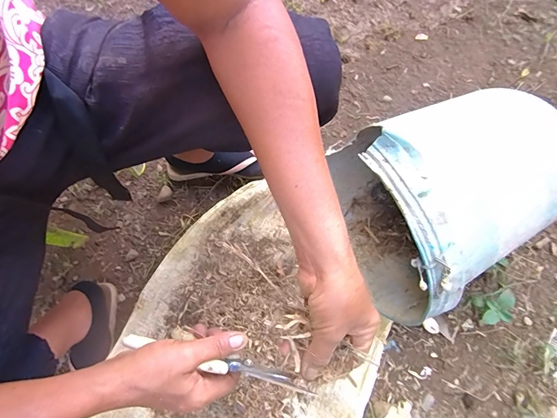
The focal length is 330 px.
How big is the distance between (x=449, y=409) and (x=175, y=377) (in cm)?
58.0

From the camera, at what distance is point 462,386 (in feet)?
2.10

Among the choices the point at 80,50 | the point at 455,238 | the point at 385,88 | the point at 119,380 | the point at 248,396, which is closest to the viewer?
the point at 119,380

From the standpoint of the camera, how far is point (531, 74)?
839 mm

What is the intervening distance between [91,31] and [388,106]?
62.7cm

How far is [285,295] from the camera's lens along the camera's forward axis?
2.151ft

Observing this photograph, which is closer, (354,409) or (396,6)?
(354,409)

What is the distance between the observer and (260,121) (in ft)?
0.86

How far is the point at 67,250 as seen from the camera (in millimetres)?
663

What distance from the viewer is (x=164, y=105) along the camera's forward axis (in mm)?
333

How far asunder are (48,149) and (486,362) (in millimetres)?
799

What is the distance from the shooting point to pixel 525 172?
47.0 centimetres

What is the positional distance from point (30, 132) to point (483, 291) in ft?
2.57

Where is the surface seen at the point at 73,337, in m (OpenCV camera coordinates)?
(-0.322, 0.201, 0.506)

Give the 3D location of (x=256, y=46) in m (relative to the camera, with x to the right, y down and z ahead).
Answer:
(-0.017, -0.119, 0.244)

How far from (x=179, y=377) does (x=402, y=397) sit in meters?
0.51

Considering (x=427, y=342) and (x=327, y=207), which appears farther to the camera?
(x=427, y=342)

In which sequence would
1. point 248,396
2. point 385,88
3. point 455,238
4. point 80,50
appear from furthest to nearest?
point 385,88, point 248,396, point 455,238, point 80,50

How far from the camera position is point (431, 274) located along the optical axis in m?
0.42

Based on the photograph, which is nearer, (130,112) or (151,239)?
(130,112)

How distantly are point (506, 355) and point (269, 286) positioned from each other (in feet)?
1.53

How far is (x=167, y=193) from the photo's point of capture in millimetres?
689

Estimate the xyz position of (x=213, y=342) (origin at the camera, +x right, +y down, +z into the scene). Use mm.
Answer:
(-59, 120, 298)
